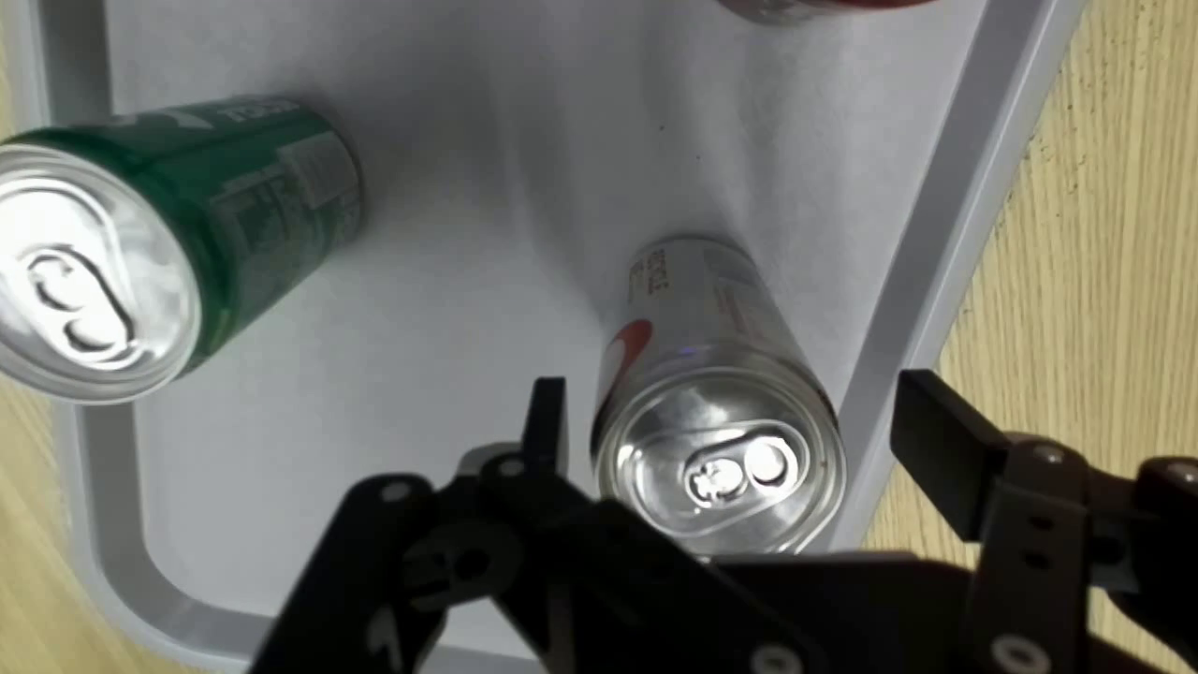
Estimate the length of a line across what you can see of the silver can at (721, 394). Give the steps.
True span ≈ 4.8 cm
Edges: (600, 401), (823, 389)
Span in the image = sqrt((823 - 600)^2 + (401 - 389)^2) = 223 px
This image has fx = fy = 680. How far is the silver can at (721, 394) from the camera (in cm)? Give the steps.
Depth = focal length * true span / span in the image = 680 * 4.8 / 223 = 14.6 cm
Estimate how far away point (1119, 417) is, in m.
0.258
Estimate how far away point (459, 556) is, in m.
0.103
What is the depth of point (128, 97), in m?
0.222
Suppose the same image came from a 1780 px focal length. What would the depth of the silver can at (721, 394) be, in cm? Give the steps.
Depth = focal length * true span / span in the image = 1780 * 4.8 / 223 = 38.3 cm
